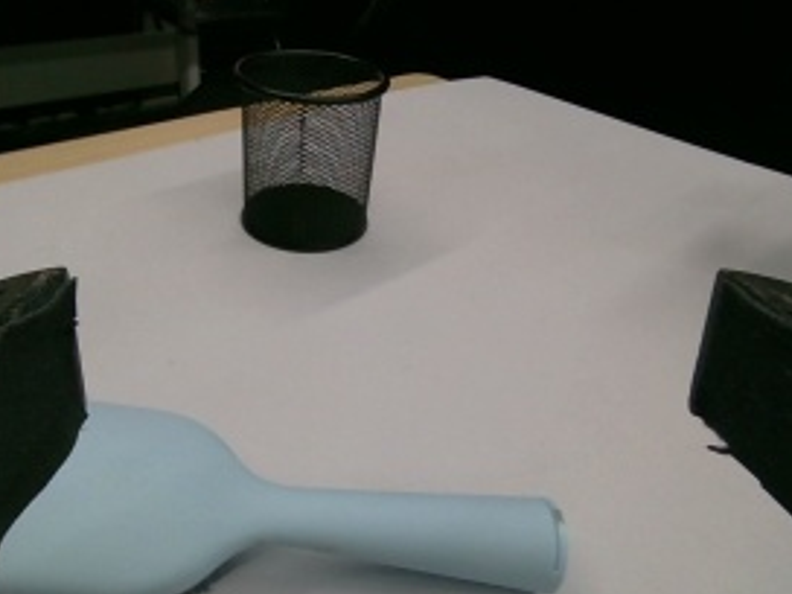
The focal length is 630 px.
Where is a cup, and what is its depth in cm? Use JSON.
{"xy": [307, 147], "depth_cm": 34.9}
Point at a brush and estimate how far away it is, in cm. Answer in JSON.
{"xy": [211, 513], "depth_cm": 19.4}
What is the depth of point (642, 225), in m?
0.458
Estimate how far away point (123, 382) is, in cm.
28.4
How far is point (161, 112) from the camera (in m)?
2.192
